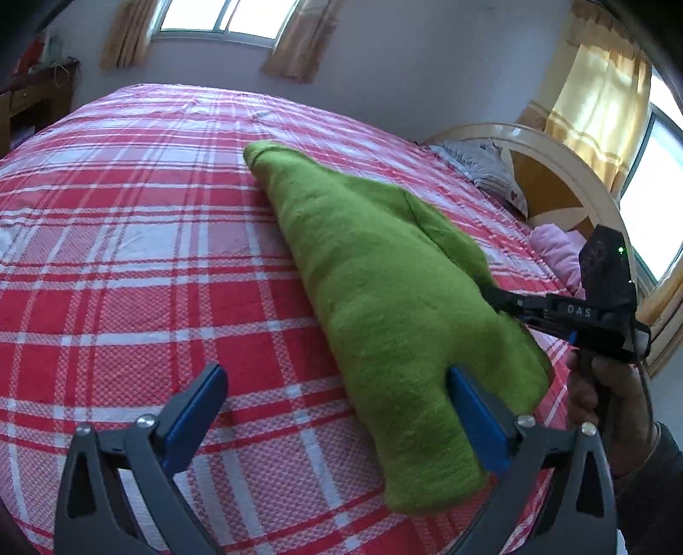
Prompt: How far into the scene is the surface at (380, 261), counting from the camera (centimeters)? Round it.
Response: 13cm

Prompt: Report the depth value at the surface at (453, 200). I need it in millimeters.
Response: 590mm

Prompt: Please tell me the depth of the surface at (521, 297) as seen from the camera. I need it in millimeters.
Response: 186mm

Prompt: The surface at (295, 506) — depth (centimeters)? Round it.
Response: 8cm

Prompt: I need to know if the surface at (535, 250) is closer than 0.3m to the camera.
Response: nope

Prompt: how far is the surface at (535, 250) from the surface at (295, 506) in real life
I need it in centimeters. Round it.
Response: 99cm

